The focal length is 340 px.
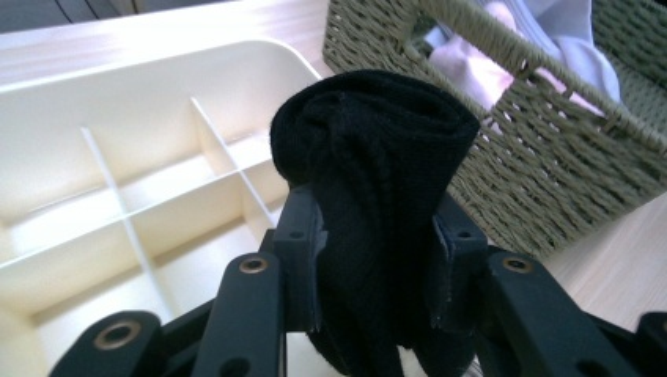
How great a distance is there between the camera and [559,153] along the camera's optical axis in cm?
18.5

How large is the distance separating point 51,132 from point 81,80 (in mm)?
33

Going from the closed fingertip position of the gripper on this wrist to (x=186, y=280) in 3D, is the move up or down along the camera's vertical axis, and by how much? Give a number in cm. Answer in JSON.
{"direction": "down", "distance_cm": 4.3}

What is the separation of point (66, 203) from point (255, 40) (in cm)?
14.6

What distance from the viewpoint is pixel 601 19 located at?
43.9 centimetres

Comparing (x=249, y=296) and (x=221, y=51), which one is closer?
(x=249, y=296)

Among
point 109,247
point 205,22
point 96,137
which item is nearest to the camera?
point 109,247

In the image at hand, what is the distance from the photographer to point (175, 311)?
17.8 centimetres

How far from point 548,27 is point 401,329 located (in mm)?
319

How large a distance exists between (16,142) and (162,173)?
0.07 meters

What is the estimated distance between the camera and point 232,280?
6.4 centimetres

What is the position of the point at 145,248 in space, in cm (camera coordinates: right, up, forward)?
(-10.0, -3.2, 17.9)

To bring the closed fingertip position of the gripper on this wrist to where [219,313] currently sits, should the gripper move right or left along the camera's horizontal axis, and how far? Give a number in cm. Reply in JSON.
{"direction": "left", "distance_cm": 2.9}

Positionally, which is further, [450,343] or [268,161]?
[268,161]

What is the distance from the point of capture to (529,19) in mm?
288

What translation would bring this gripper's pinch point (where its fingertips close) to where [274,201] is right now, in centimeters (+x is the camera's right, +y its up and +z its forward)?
(-4.9, -0.1, 11.2)

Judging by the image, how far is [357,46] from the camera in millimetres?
283

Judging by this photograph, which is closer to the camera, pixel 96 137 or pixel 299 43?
pixel 96 137

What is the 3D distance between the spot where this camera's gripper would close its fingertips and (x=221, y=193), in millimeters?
100

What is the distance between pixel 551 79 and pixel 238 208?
0.611ft

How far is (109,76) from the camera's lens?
0.17 meters

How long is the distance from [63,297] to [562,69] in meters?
0.27

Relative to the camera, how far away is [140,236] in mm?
169

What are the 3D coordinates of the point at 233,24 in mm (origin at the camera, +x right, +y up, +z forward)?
(-97, 159, 327)

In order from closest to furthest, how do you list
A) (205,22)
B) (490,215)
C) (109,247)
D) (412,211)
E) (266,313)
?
(266,313) → (412,211) → (109,247) → (490,215) → (205,22)

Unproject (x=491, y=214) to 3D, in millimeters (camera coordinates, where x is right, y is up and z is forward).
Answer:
(110, -18, 238)

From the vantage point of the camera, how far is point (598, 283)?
0.798 feet
